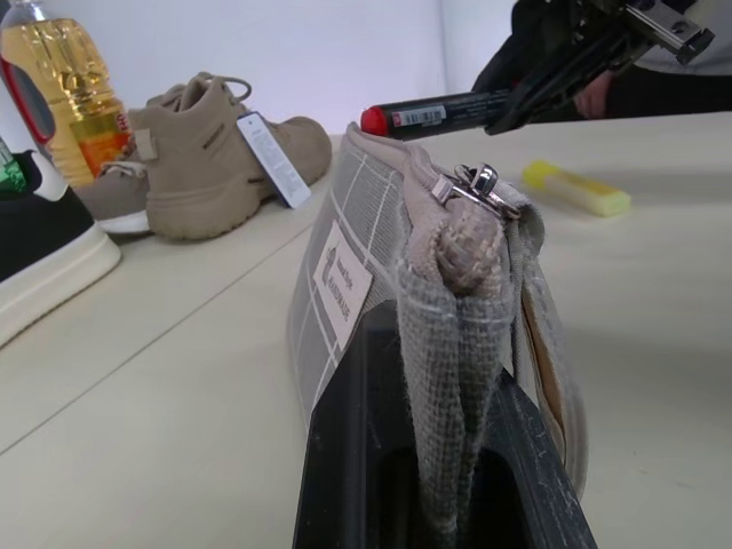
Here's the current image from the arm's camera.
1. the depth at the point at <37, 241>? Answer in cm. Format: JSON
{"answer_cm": 35.7}
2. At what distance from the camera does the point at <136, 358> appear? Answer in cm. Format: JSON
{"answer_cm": 28.4}
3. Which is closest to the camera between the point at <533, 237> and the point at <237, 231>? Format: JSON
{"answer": "point at <533, 237>"}
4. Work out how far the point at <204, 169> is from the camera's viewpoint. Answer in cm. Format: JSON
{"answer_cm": 41.9}
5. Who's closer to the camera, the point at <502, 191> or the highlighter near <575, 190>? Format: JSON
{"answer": "point at <502, 191>"}
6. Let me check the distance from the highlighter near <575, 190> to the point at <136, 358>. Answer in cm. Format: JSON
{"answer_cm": 34.8}
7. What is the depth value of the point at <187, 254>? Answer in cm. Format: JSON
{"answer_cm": 41.6}
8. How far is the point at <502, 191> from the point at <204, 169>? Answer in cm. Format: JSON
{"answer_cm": 39.5}
